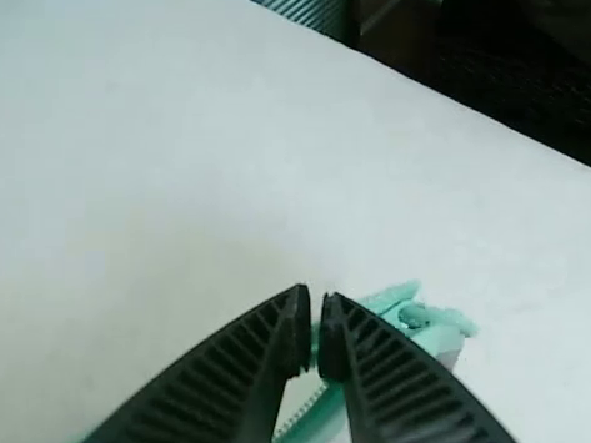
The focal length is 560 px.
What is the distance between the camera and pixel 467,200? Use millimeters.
Approx. 341 mm

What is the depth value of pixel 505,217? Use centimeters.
Approx. 33.6 cm

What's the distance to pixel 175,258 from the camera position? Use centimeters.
Approx. 32.8 cm

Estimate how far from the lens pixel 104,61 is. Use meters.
Approx. 0.389 m

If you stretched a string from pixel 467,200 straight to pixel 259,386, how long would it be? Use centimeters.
Approx. 26.9 cm

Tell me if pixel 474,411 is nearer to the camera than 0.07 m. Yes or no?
No

